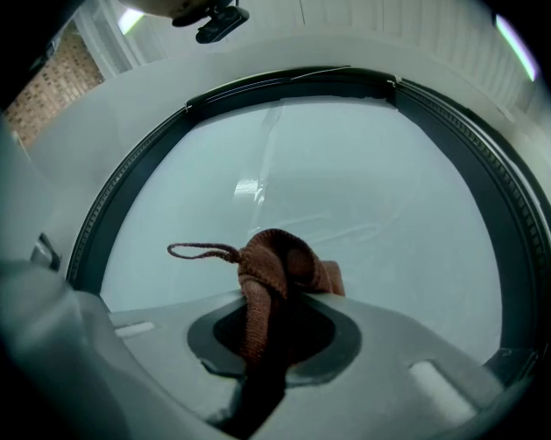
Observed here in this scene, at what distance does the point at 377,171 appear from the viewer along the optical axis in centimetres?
15.8

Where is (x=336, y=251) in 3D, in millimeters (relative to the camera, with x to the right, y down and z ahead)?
(59, 30, 119)

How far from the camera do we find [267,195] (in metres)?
0.17

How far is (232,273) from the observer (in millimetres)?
126

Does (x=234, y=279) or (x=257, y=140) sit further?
(x=257, y=140)

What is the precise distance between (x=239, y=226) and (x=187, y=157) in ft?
0.99

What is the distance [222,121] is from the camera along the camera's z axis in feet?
1.32

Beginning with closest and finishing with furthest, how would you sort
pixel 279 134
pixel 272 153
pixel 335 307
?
pixel 335 307 → pixel 272 153 → pixel 279 134

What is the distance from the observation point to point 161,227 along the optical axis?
0.603ft

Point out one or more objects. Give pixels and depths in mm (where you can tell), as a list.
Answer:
- glass (347, 188)
- bunched cloth (274, 266): 86 mm

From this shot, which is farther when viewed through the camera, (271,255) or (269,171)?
(269,171)

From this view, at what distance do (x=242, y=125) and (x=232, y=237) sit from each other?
342 millimetres

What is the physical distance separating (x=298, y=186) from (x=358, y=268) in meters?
0.12

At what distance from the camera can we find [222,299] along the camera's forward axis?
71 mm

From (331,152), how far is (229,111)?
52.6 cm

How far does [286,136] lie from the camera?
0.24 meters

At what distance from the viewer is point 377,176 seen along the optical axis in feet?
0.50

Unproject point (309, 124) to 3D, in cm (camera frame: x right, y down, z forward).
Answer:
(7.7, -21.6, 25.6)
